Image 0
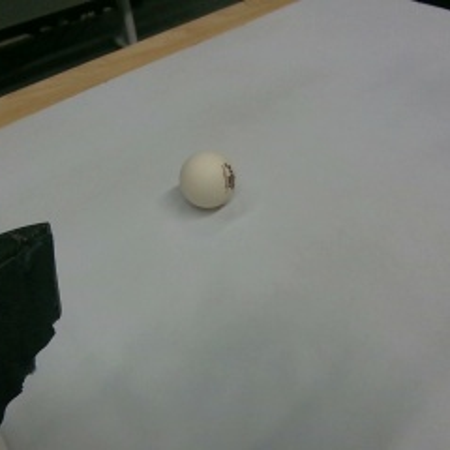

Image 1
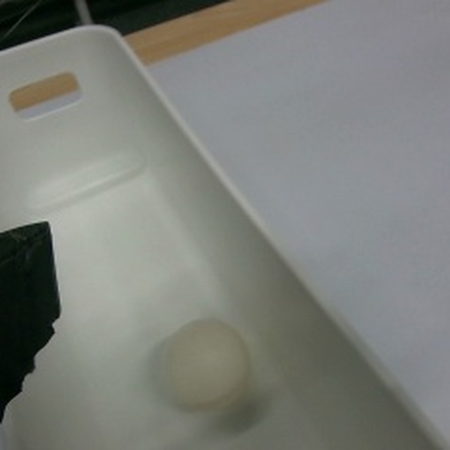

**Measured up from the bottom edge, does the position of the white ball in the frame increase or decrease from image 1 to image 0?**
Increase.

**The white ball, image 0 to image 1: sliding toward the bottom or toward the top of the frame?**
Toward the bottom.

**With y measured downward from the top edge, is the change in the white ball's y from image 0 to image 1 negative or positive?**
Positive.

